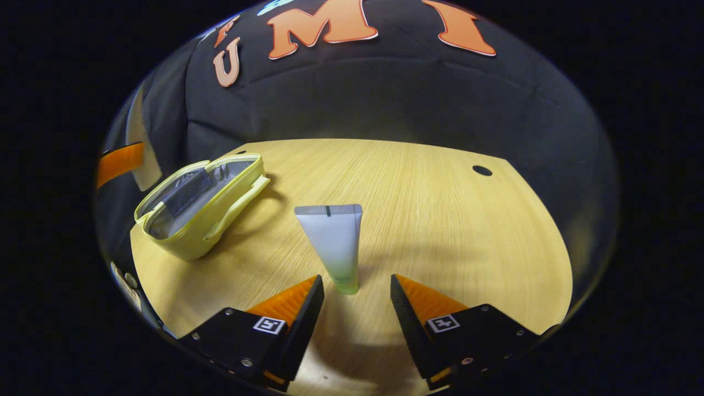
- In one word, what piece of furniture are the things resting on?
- Table
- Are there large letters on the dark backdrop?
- Yes, orange ones
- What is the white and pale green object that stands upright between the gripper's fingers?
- A squeeze tube
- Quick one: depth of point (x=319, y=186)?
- 34.8 cm
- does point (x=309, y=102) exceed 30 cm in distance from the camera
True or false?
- True
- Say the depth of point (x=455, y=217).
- 24.8 cm
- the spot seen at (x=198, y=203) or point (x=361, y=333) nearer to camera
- Point (x=361, y=333)
